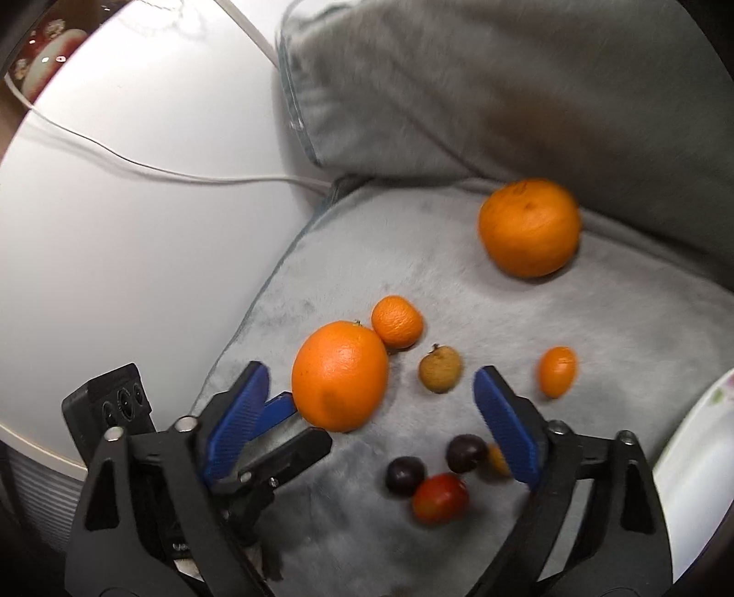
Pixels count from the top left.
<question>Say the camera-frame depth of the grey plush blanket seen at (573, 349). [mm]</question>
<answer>About 140 mm.</answer>
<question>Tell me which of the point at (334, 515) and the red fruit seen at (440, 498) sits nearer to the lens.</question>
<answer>The red fruit seen at (440, 498).</answer>
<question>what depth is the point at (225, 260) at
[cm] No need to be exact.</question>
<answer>About 30 cm.</answer>
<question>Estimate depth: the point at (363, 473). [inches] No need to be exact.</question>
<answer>About 7 in.</answer>
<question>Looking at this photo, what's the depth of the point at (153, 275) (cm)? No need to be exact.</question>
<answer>About 24 cm.</answer>
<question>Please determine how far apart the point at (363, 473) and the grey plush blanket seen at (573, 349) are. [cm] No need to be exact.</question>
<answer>About 16 cm.</answer>
